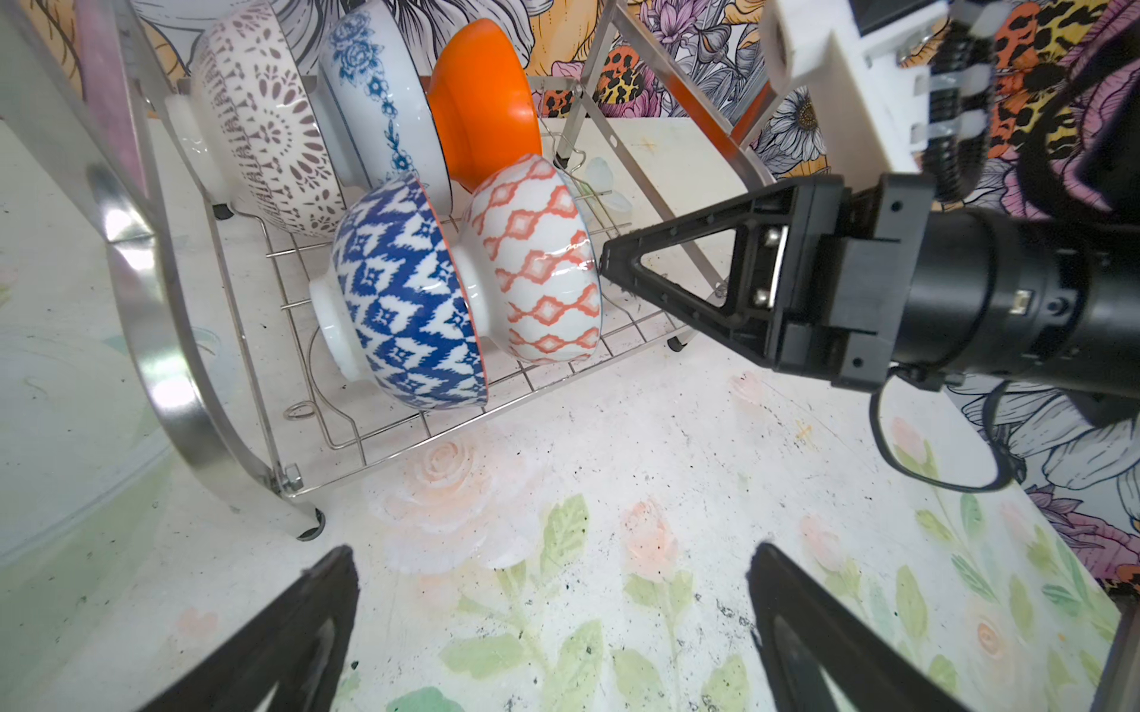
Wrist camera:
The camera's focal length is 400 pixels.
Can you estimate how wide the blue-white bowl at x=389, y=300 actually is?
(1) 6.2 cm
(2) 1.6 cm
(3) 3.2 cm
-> 1
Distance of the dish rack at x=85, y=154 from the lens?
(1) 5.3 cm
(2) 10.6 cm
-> 2
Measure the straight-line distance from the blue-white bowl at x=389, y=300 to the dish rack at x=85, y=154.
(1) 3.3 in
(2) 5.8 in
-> 1
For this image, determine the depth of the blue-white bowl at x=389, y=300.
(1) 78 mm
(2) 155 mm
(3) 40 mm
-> 2
